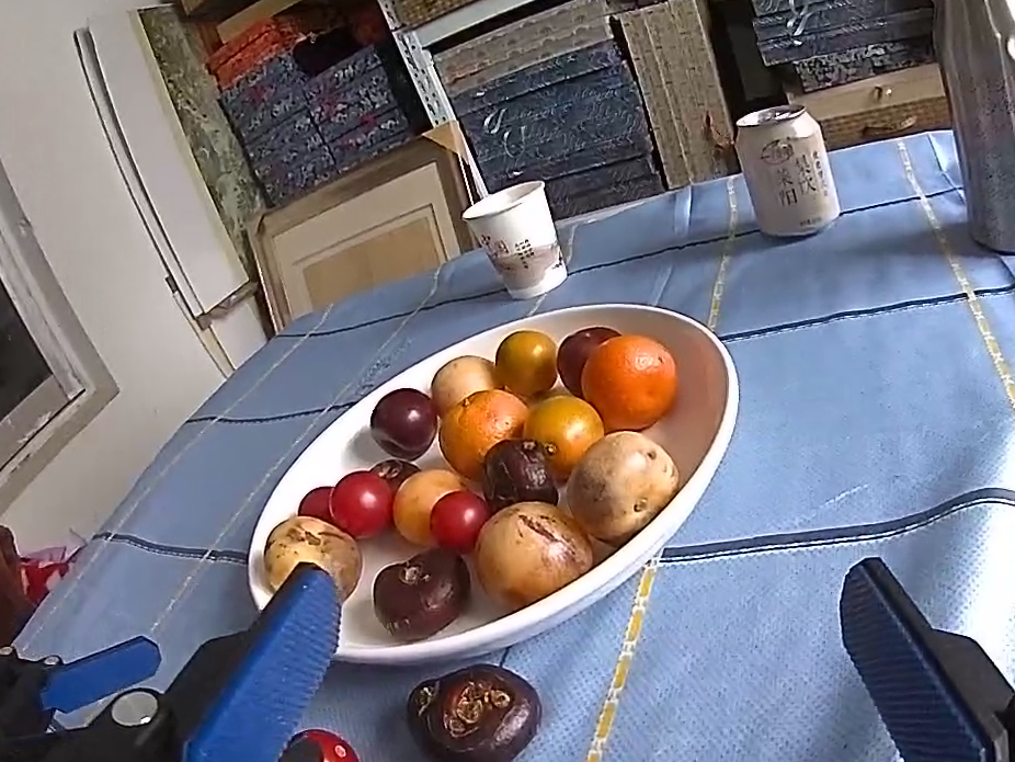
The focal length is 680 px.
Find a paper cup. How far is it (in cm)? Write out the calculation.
Location: (512, 227)
Endpoints: (489, 258), (554, 226)
Apparent size = √((554 - 489)² + (258 - 226)²) = 72 px
Physical size ≈ 5.9 cm
Depth = focal length · physical size / apparent size = 680 · 5.9 / 72 = 55.7 cm
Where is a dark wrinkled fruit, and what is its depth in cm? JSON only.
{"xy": [476, 717], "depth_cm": 20.1}
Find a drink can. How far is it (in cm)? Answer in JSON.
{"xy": [780, 143], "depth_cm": 43.7}
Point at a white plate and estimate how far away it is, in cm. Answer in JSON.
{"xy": [695, 345], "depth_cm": 33.2}
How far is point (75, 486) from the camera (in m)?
1.090
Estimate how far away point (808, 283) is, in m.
0.414
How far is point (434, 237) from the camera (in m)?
1.413
